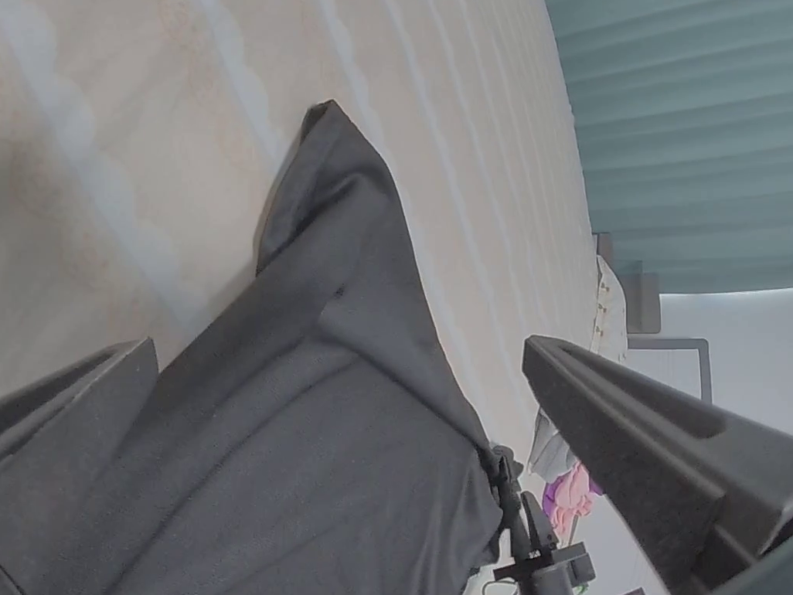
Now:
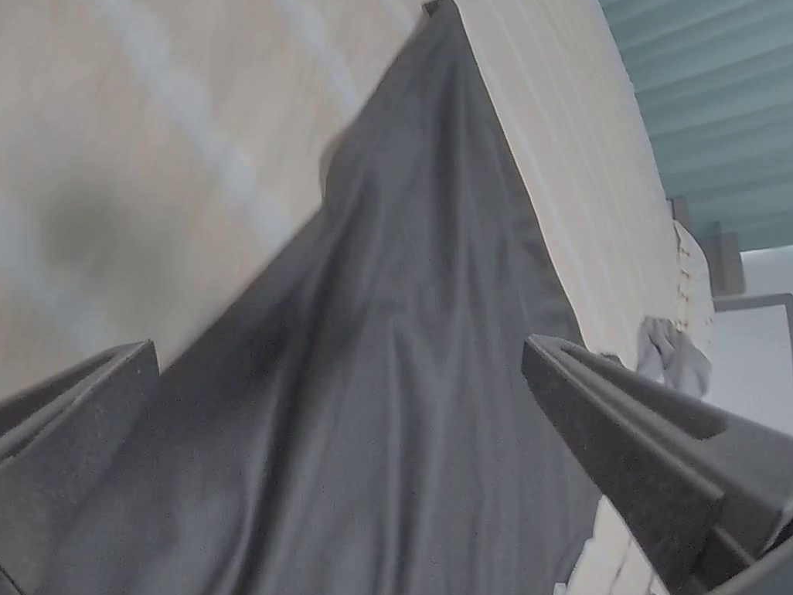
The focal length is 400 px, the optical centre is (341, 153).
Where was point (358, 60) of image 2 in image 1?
[255, 28]
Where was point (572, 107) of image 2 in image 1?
[506, 126]
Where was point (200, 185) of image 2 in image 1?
[24, 136]
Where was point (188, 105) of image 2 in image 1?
[29, 43]
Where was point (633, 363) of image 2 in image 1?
hidden
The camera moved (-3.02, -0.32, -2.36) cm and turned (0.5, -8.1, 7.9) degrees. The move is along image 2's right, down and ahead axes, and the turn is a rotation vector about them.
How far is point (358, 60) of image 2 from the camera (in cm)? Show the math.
Match in image 1: (255, 28)
Lens distortion: small
Corrected for the turn = (255, 28) rotated by (-0.5, 8.1, -7.9) degrees = (297, 43)
Parallax in x = 297 - 358 = -61 px
Pixels from centre = 297 - 341 = -44 px
Depth = (focal length * move right - pixels from centre * move ahead) / parallax = (400 * (-3.02) - (-44) * (-2.36)) / (-61) = (-1208 - 103.84) / (-61) = -1311.84 / (-61) = 21.5 cm
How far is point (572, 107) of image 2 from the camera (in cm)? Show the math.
Match in image 1: (506, 126)
Lens distortion: too large to triangulate
Depth by eye: about 47.0 cm
